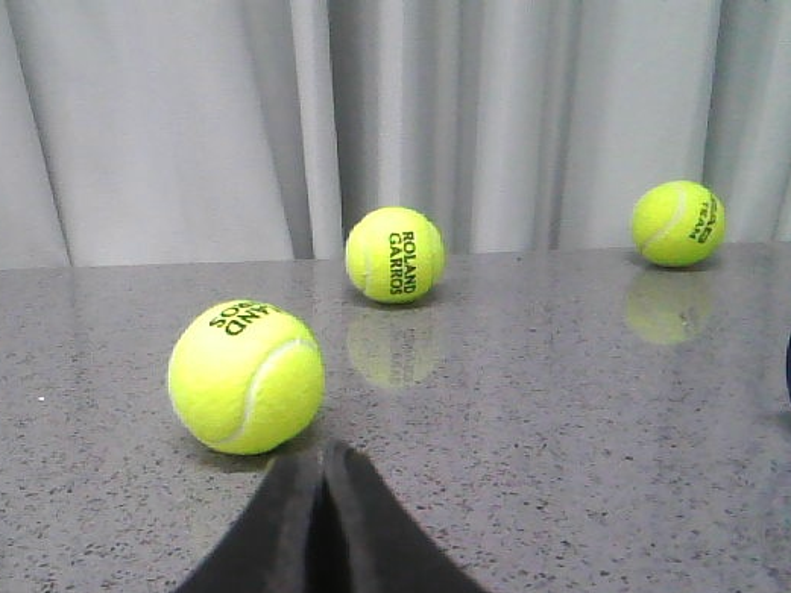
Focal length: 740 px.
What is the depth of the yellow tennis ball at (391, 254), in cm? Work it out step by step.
Actual size ≈ 6.6 cm
Edges: (346, 254), (444, 254)
Size in the image = 444 - 346 = 98 px
Distance = focal length * actual size / size in the image = 740 * 6.6 / 98 = 49.8 cm
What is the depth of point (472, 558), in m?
0.261
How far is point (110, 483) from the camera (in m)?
0.320
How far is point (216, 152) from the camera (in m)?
0.629
